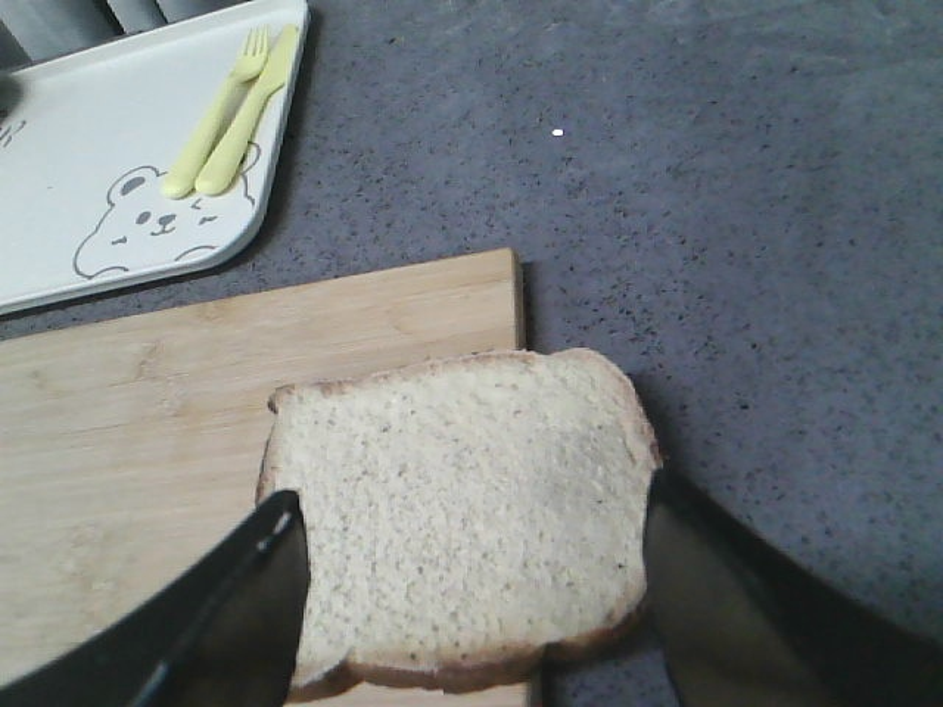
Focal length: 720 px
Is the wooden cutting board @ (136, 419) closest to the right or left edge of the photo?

left

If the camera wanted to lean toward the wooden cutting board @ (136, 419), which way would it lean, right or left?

left

